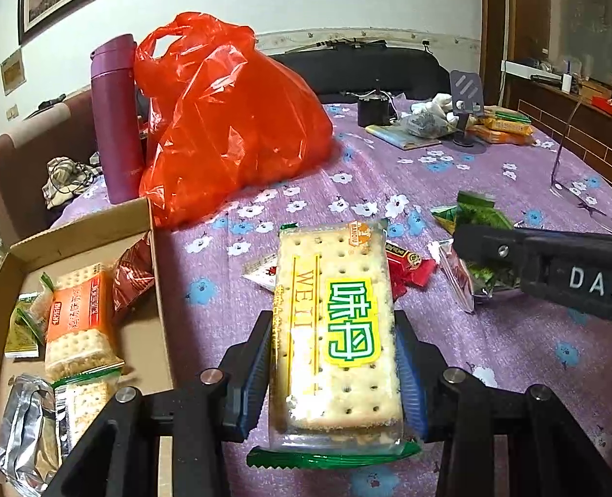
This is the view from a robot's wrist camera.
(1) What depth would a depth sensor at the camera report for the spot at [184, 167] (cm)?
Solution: about 28.0cm
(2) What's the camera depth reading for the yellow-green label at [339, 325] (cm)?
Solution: about 10.7cm
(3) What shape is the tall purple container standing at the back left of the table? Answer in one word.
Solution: Cylinder
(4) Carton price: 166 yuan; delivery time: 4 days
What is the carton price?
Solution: 166 yuan
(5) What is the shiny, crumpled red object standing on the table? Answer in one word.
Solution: Bag
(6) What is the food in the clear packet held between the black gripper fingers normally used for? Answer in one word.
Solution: Eating
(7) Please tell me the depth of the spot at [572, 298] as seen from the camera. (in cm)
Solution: about 5.6cm
